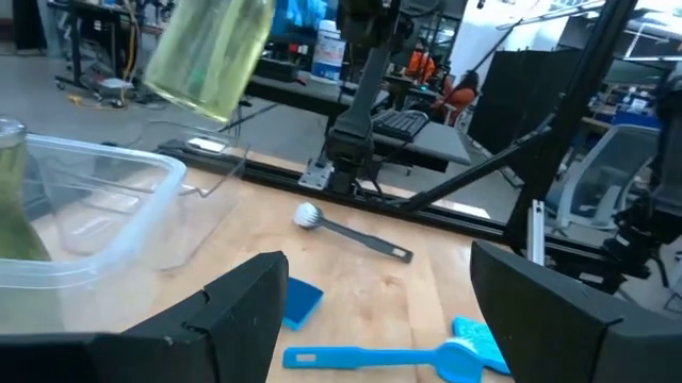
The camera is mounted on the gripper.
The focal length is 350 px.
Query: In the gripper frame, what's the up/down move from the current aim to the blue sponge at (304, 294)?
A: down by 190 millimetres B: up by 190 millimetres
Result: A
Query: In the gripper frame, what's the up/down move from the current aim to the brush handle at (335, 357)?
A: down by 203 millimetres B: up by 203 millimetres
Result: A
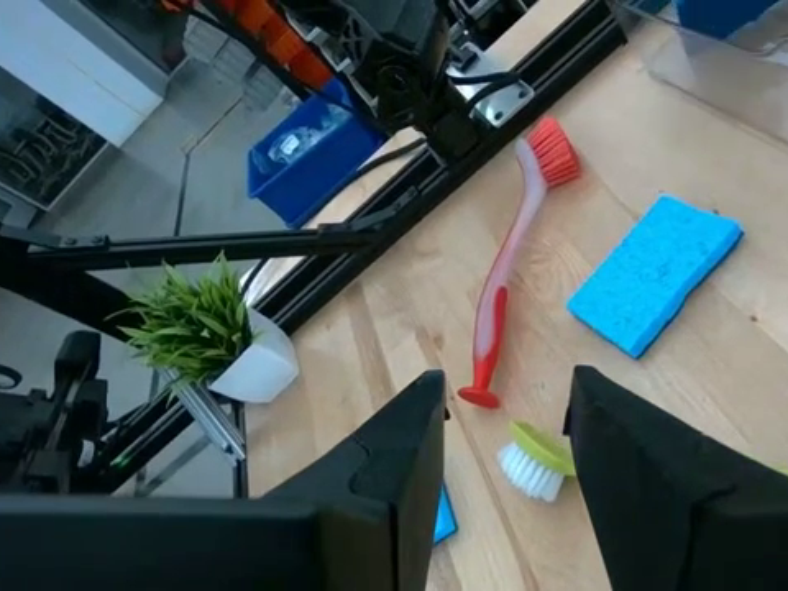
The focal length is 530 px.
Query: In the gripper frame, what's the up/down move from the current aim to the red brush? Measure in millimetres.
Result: up by 7 millimetres
